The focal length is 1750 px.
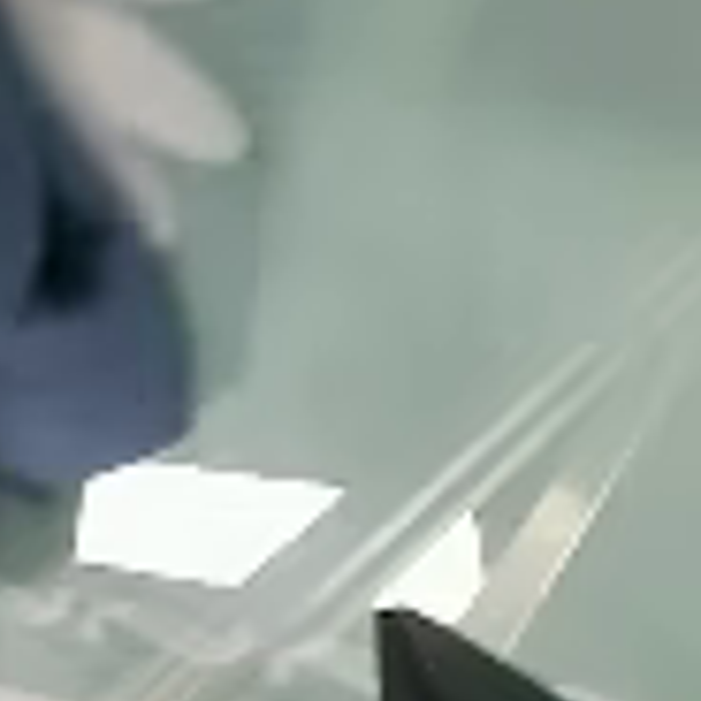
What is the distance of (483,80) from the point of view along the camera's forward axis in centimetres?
21.0

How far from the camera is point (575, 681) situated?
239 millimetres

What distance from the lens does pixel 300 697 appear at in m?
0.267

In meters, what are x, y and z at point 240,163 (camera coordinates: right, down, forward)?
(-0.015, -0.025, 0.233)

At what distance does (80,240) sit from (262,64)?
1.63 inches

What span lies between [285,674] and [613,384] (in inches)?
3.13

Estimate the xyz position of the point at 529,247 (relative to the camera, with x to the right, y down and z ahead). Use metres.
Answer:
(0.021, -0.013, 0.215)

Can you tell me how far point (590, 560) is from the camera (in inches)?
9.01

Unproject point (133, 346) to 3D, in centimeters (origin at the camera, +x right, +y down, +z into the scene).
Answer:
(-3.1, -0.1, 25.0)

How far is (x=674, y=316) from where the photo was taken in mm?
209

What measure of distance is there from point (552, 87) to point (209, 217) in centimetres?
5.5

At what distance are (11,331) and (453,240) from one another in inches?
2.63

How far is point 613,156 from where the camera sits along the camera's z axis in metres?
0.206

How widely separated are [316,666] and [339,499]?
0.104ft

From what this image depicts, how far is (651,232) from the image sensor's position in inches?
8.10

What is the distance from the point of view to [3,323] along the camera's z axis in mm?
243

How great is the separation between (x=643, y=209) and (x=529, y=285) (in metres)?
0.018

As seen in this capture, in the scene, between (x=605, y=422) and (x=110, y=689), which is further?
(x=110, y=689)

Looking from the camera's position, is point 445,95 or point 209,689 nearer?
point 445,95

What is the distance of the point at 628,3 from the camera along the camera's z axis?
19.8cm
